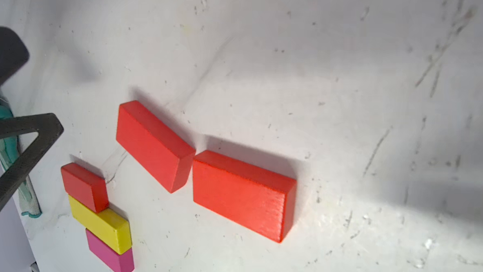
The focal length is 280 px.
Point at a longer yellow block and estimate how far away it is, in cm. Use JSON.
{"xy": [110, 227], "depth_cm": 25.5}
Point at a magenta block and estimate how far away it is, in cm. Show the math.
Position in the image: (121, 262)
Edge pixels: (88, 229), (133, 269)
Apparent size = sqrt((133 - 88)^2 + (269 - 229)^2) = 60 px
Physical size: about 6.2 cm
Distance = focal length * physical size / apparent size = 280 * 6.2 / 60 = 28.9 cm
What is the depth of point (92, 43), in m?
0.210
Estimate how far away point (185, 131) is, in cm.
17.6
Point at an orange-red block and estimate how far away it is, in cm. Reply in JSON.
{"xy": [85, 186], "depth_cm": 26.2}
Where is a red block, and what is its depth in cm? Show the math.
Position in the image: (245, 193)
Edge pixels: (233, 220), (252, 165)
Apparent size = sqrt((252 - 233)^2 + (220 - 165)^2) = 58 px
Physical size: about 3.0 cm
Distance = focal length * physical size / apparent size = 280 * 3.0 / 58 = 14.5 cm
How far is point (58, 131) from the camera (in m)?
0.193
